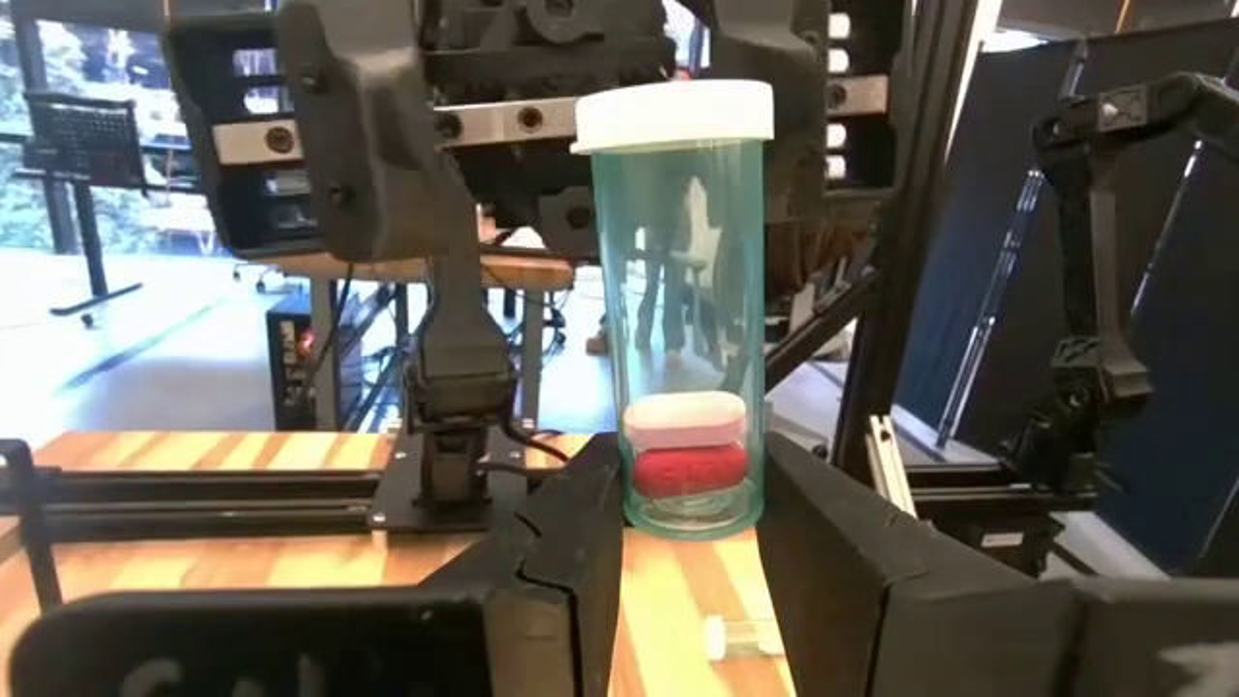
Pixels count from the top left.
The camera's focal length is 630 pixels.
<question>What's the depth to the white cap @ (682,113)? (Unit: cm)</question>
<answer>Around 8.2 centimeters</answer>
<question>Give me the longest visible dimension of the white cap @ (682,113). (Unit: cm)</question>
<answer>Around 2.7 centimeters</answer>
